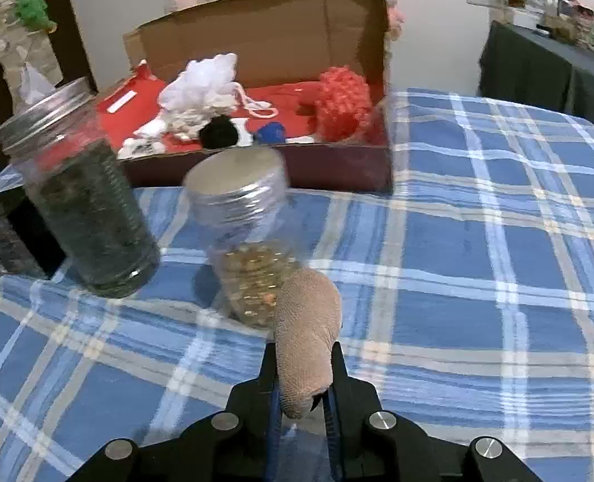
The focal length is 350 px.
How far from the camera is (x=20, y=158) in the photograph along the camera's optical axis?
0.417 feet

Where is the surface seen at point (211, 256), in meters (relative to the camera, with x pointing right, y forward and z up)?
(-0.036, 0.145, -0.006)

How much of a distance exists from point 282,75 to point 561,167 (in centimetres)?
35.9

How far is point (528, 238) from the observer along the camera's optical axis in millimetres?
184

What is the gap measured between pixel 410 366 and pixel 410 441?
76 millimetres

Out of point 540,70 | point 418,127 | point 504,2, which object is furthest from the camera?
point 504,2

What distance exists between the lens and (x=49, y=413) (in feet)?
0.45

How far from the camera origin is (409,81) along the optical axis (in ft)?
3.95

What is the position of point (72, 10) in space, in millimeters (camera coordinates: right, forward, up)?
(-1130, 1178, 1195)

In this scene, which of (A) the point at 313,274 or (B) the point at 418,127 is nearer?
(A) the point at 313,274

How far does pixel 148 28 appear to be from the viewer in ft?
1.35

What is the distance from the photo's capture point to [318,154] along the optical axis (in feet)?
0.71

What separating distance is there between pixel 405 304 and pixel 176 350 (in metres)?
0.12

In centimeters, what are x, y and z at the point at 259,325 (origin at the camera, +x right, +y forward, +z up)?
(-1.9, 16.5, -4.1)

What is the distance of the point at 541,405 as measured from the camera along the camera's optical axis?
0.11 metres

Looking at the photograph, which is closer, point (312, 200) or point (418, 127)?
point (312, 200)

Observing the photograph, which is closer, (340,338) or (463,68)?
(340,338)

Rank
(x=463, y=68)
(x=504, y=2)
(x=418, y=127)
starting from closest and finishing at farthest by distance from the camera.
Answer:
(x=418, y=127) < (x=504, y=2) < (x=463, y=68)

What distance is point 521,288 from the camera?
6.16 inches

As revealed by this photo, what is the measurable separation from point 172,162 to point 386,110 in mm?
154

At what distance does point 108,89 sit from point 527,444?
538 millimetres

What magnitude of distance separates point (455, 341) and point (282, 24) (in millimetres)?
418

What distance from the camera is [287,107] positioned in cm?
38.0
